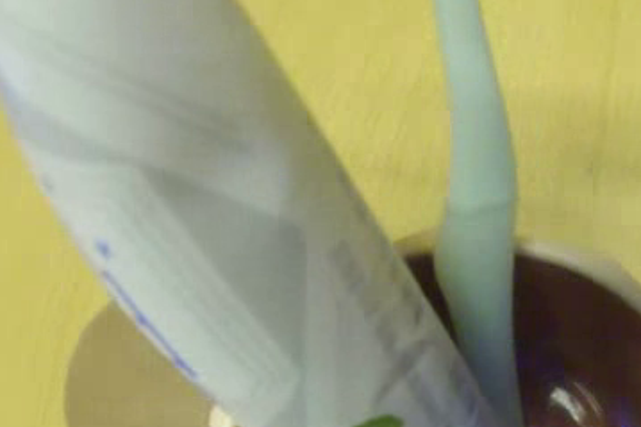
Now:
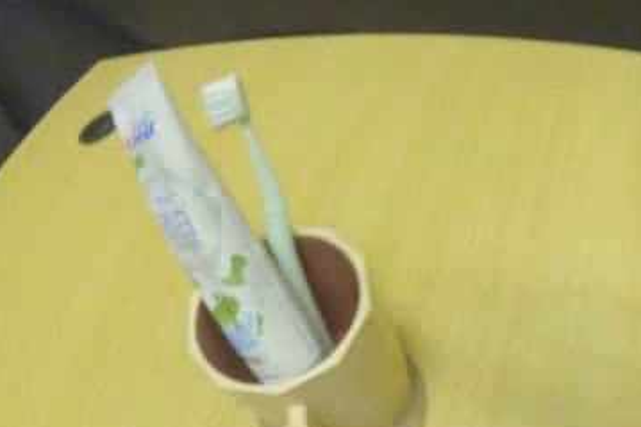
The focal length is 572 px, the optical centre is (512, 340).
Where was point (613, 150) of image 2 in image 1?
[540, 5]
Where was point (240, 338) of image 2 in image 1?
moved
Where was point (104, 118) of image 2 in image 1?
out of view
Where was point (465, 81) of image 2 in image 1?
out of view
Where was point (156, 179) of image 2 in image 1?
moved
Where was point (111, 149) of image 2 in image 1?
out of view
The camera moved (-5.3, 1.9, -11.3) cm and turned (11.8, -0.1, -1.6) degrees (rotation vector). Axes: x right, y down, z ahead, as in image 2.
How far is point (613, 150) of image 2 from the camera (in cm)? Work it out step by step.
In image 1: (540, 5)
Lens distortion: too large to triangulate
Depth by eye ≈ 38.0 cm
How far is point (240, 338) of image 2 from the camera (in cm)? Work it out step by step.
In image 1: it moved, so can't triangulate
Depth by eye ≈ 20.0 cm
